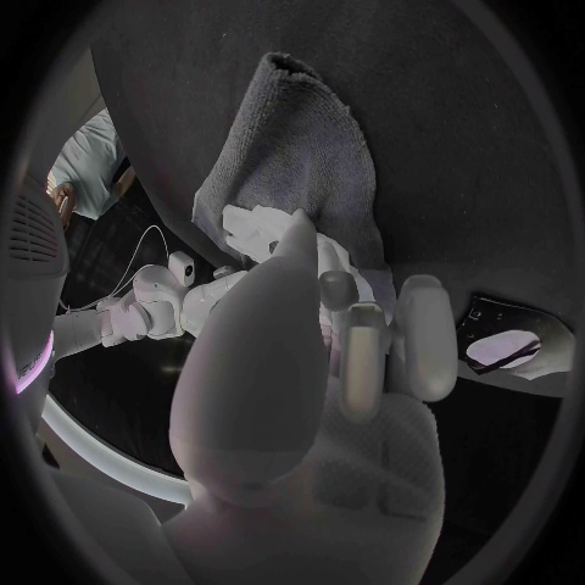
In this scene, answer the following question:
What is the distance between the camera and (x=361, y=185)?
75mm

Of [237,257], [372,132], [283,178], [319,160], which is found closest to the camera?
[372,132]

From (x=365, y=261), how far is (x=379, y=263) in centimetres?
1.1

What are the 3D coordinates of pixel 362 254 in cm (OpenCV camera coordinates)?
(5.1, -2.4, 11.6)

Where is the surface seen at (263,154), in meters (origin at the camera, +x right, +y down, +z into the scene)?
(-0.019, -0.068, 0.086)

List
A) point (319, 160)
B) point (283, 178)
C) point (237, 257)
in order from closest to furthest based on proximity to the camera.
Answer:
point (319, 160), point (283, 178), point (237, 257)

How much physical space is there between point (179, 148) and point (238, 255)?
0.20 meters

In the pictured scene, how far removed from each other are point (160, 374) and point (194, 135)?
1.42 m

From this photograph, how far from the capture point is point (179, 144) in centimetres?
10.6

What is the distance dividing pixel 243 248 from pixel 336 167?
173 mm

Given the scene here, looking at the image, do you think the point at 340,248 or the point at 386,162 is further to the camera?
the point at 340,248

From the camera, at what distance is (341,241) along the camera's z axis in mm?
120

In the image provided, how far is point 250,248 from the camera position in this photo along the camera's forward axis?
0.21m

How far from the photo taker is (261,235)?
0.18 metres

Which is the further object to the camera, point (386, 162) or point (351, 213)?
point (351, 213)

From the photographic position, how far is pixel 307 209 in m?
0.11

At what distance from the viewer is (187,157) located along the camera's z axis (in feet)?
0.40

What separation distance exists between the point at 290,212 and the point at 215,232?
0.633ft

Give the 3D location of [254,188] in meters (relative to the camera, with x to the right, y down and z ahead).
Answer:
(-0.032, -0.068, 0.120)

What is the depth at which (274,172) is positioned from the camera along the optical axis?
9.8cm

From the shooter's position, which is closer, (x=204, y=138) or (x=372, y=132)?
(x=372, y=132)

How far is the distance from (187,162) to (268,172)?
0.10 m

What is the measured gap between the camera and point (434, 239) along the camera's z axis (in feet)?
0.23
